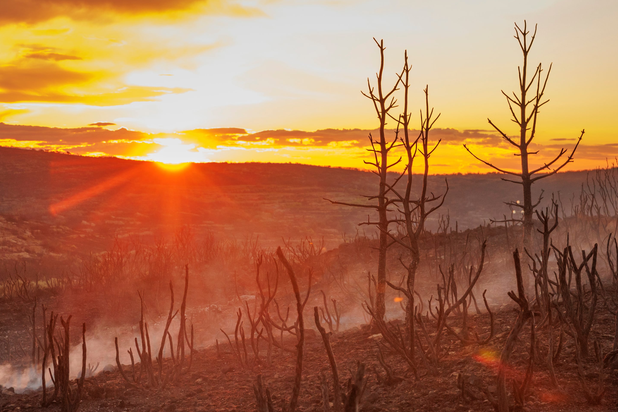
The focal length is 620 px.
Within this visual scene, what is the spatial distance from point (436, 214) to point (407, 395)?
64.5 m

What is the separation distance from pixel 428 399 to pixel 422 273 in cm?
1173

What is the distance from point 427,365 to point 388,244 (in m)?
3.41

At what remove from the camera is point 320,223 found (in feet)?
192

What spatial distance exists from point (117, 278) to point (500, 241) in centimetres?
1234

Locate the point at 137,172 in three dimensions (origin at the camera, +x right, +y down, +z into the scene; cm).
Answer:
(-2162, -404, 7934)

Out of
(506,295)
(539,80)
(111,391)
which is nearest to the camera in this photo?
(111,391)

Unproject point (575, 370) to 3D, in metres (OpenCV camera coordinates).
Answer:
(2.74, 1.69, 6.21)

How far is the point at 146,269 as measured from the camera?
883 inches

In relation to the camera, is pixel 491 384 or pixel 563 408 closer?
pixel 563 408

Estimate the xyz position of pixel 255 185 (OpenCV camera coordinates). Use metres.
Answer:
(-6.58, -2.39, 77.50)

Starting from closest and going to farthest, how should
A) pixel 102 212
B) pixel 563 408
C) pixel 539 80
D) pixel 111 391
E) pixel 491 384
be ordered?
pixel 563 408, pixel 491 384, pixel 111 391, pixel 539 80, pixel 102 212

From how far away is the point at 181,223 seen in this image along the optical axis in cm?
5517

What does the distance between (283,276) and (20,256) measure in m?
21.2

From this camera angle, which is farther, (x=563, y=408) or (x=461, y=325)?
(x=461, y=325)

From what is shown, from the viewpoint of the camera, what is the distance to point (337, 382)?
4341mm

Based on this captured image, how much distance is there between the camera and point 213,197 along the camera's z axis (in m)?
69.9

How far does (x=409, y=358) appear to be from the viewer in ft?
21.8

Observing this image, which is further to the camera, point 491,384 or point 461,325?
point 461,325

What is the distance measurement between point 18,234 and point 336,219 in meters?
29.8

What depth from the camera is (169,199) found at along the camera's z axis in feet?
218

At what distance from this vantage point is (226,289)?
1933 cm

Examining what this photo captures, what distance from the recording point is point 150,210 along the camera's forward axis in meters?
60.4
